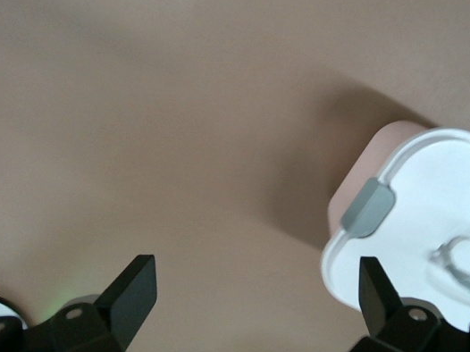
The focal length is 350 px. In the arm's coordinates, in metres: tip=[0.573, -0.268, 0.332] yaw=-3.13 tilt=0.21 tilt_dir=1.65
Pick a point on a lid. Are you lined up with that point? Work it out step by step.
Lid: at (465, 231)
Going straight down, the gripper lands at: (267, 117)
Offset right in the picture ~ 0.212 m
Offset up in the picture ~ -0.094 m
Picture right, in the arm's axes = (cos(yaw), sin(yaw)) = (cos(-3.13), sin(-3.13)) = (-1.000, -0.012)
Picture up, in the arm's axes = (-sin(yaw), cos(yaw)) = (0.012, -1.000)
Move = offset right * picture right + offset up * picture up = 0.212 * (-1.000, -0.012) + (-0.094) * (0.012, -1.000) = (-0.213, 0.091) m
New position = tip + move = (0.573, -0.268) + (-0.213, 0.091) = (0.360, -0.177) m
Length of the move = sqrt((-0.213)**2 + 0.091**2) = 0.232 m
Lined up (within 0.02 m)? 0.232 >= 0.02, so no
